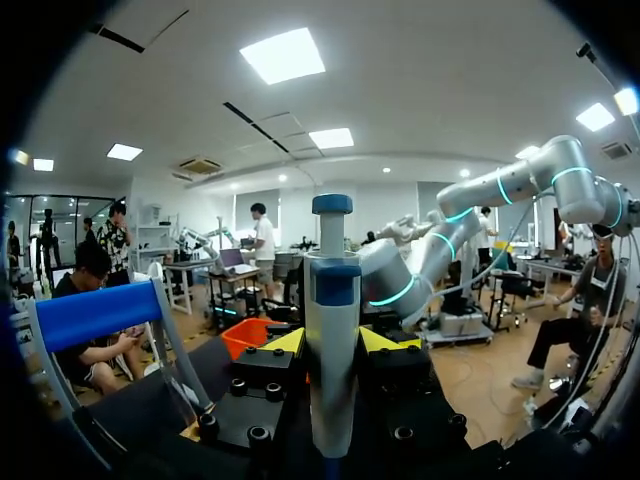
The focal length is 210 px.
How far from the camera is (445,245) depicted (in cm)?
42.5

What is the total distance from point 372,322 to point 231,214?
266.53 inches

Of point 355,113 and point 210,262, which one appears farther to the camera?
point 210,262

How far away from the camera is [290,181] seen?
16.215 ft

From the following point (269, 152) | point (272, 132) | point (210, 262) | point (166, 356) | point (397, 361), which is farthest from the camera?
point (269, 152)

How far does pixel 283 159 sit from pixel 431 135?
270.8 centimetres

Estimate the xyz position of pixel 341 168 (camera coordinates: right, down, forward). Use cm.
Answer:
(23.4, -169.4, 416.8)

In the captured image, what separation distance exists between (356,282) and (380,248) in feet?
0.970

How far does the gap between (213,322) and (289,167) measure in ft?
10.203

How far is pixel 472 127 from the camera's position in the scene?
212.5 centimetres

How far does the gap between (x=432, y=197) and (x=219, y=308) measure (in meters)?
5.113

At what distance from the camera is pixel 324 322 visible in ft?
0.260

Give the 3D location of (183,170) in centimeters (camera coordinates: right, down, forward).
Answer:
(-301.7, -164.5, 338.0)

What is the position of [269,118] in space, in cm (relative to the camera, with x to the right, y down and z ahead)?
(-77.1, -167.6, 224.4)

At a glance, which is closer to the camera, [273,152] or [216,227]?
[273,152]

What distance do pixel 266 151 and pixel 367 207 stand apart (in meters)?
2.816

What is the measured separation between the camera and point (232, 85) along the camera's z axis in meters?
1.449

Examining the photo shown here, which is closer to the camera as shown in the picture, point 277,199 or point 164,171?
point 164,171

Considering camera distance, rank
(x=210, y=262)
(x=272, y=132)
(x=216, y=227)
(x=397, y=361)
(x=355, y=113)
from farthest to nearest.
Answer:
1. (x=216, y=227)
2. (x=210, y=262)
3. (x=272, y=132)
4. (x=355, y=113)
5. (x=397, y=361)

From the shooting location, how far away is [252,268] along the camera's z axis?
2.268 metres

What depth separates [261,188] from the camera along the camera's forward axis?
212.34 inches

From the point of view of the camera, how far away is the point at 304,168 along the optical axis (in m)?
4.121

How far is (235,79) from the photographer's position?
136.9 cm
